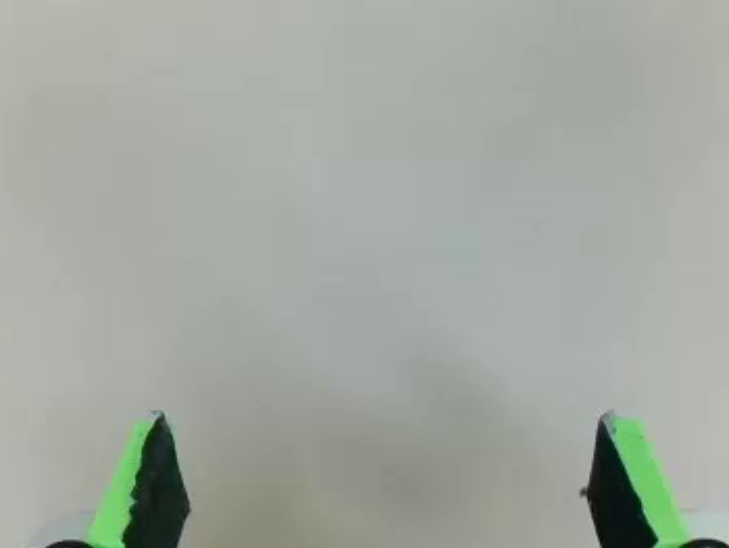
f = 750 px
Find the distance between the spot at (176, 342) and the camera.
About 24.2 cm.
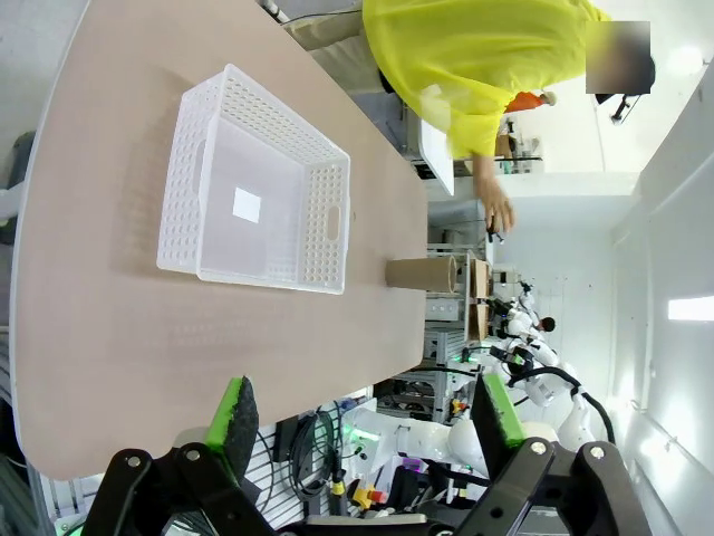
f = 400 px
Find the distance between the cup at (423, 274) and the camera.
About 95.1 cm.
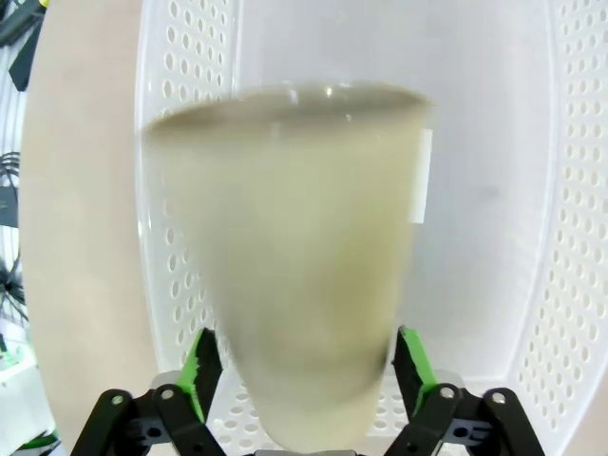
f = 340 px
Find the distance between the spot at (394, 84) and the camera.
About 17.2 cm.
